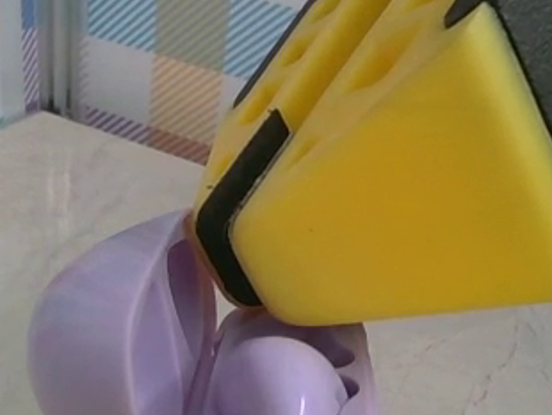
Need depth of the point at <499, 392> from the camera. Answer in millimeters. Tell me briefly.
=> About 491 millimetres from the camera.
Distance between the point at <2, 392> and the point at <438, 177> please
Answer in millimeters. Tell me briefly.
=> Close to 414 millimetres.
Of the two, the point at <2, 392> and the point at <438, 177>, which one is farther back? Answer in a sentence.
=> The point at <2, 392> sits farther back.
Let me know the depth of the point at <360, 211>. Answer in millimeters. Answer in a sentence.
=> Its depth is about 76 millimetres.
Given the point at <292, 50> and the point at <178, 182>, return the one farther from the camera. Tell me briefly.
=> the point at <178, 182>
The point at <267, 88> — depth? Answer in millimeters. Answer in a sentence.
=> Its depth is about 115 millimetres.
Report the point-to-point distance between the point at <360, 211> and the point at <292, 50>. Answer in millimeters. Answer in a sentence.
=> I get 51 millimetres.
